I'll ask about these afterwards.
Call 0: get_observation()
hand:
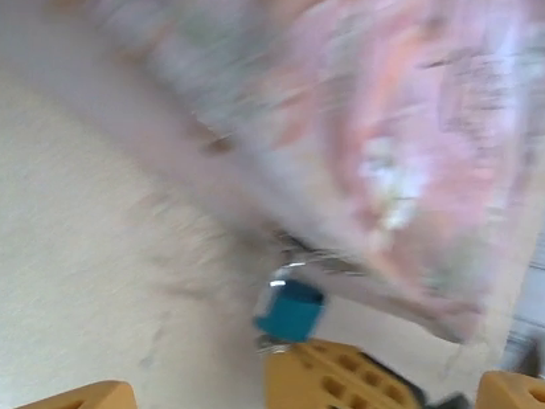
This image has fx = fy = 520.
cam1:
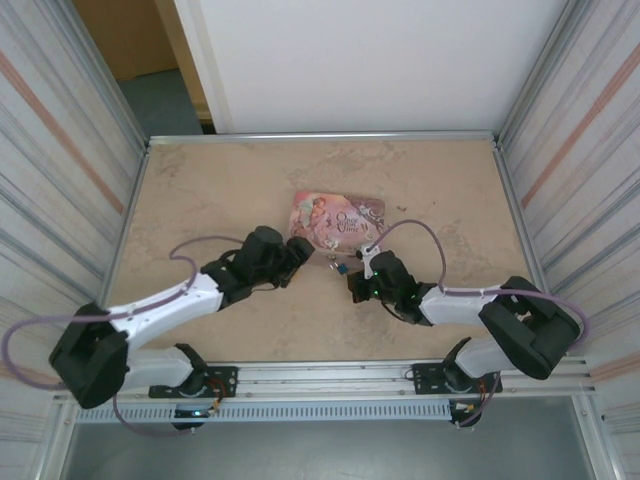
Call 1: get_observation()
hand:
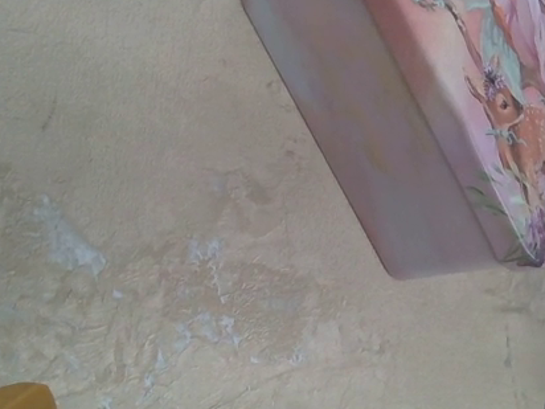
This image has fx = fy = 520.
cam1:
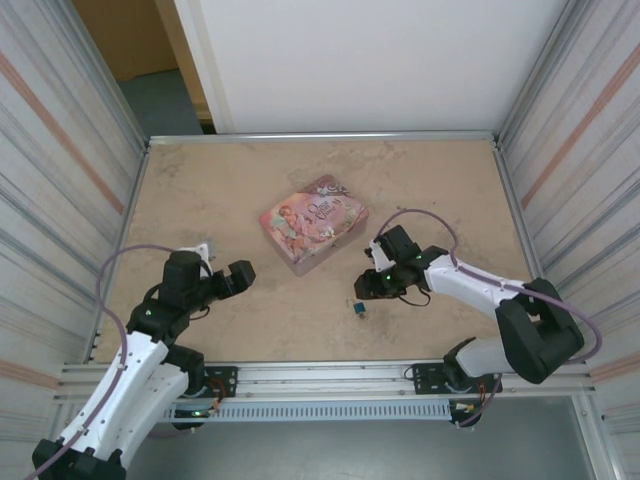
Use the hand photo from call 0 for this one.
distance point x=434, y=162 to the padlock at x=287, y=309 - 8 cm
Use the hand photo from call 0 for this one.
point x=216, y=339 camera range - 24 cm
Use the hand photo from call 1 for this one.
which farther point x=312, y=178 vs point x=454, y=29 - point x=312, y=178
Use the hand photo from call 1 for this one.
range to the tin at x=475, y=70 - 20 cm
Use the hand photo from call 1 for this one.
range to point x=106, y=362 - 19 cm
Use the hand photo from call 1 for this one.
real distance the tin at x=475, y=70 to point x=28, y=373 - 20 cm
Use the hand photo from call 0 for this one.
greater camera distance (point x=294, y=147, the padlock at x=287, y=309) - the padlock at x=287, y=309
